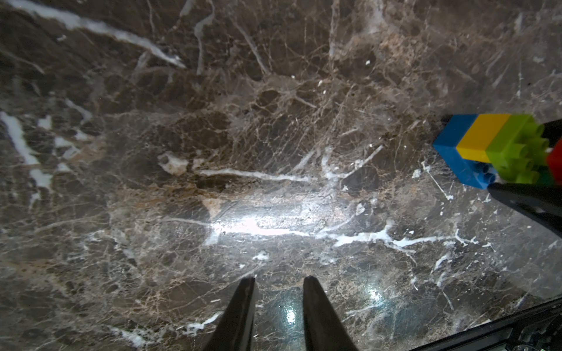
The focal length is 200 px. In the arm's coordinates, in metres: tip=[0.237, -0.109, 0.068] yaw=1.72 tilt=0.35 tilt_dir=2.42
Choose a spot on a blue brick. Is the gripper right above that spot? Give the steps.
Blue brick: at (473, 173)
Spot straight below the gripper: (257, 226)
Offset right in the picture ≈ 0.186 m
Offset up in the picture ≈ 0.032 m
Picture right, in the arm's axes = (cos(yaw), sin(yaw)) = (cos(1.72), sin(1.72)) = (-0.149, 0.989)
Picture up, in the arm's axes = (-sin(yaw), cos(yaw)) = (-0.989, -0.149)
Move = offset right × picture right + offset up × picture up = 0.186 × (-0.149, 0.989) + 0.032 × (-0.989, -0.149) = (-0.059, 0.179) m
New position = tip + move = (0.237, -0.109) + (-0.059, 0.179) = (0.178, 0.070) m
Length of the move = √((-0.059)² + 0.179²) = 0.188 m
Lined up (within 0.02 m)? 0.188 ≥ 0.02, so no
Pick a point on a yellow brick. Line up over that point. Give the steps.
Yellow brick: at (483, 132)
Spot straight below the gripper: (257, 226)
Offset right in the picture ≈ 0.171 m
Offset up in the picture ≈ 0.065 m
Picture right, in the arm's axes = (cos(yaw), sin(yaw)) = (cos(1.72), sin(1.72)) = (-0.149, 0.989)
Picture up, in the arm's axes = (-sin(yaw), cos(yaw)) = (-0.989, -0.149)
Move = offset right × picture right + offset up × picture up = 0.171 × (-0.149, 0.989) + 0.065 × (-0.989, -0.149) = (-0.090, 0.159) m
New position = tip + move = (0.237, -0.109) + (-0.090, 0.159) = (0.147, 0.050) m
Length of the move = √((-0.090)² + 0.159²) = 0.183 m
Lined up already (within 0.02 m)? 0.183 ≥ 0.02, so no
